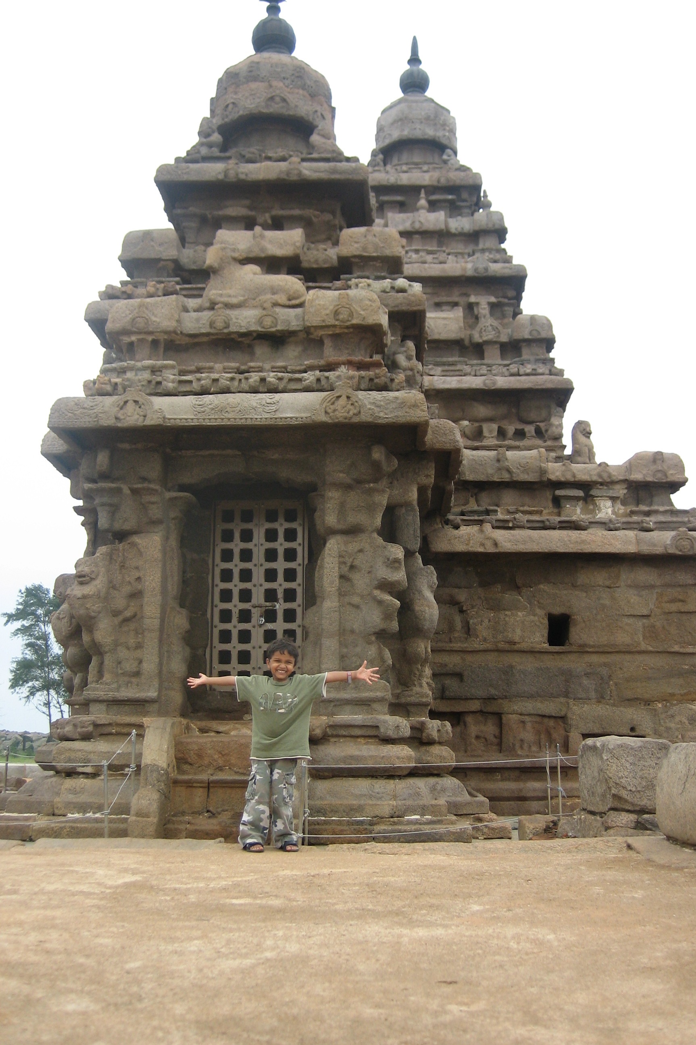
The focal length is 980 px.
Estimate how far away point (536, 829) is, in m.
8.125
